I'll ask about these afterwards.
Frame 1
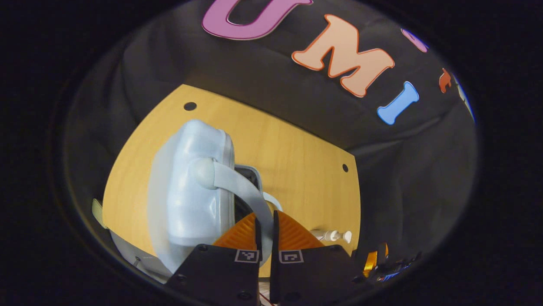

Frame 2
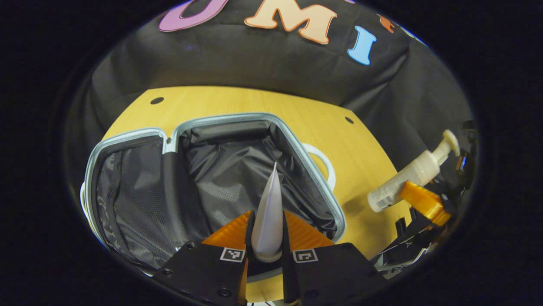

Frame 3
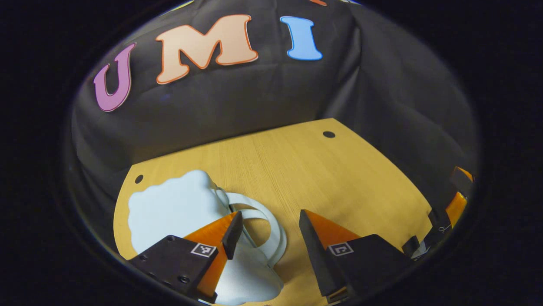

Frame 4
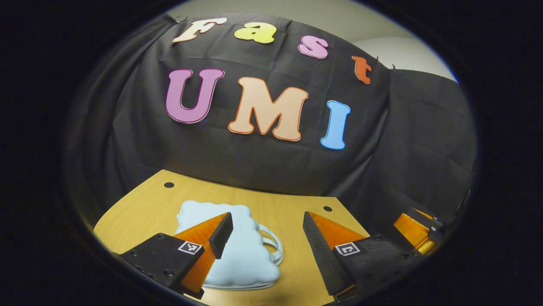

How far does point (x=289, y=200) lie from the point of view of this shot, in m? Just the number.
0.677
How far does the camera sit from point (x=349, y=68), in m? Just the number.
0.602
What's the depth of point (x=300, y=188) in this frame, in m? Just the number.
0.727
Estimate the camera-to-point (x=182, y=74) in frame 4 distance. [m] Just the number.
0.458
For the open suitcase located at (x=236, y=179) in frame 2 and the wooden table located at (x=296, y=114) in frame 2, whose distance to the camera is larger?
wooden table
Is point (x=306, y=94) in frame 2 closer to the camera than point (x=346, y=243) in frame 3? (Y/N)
N
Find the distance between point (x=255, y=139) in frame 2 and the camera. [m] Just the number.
0.317
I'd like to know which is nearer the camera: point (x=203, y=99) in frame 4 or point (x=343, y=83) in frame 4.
point (x=203, y=99) in frame 4
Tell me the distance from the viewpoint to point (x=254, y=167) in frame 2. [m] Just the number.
0.271
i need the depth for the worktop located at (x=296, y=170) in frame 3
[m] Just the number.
0.395
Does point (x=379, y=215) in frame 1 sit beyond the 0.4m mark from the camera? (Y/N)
Y
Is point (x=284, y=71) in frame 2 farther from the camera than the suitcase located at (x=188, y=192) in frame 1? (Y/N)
Y
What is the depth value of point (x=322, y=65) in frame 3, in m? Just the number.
0.441
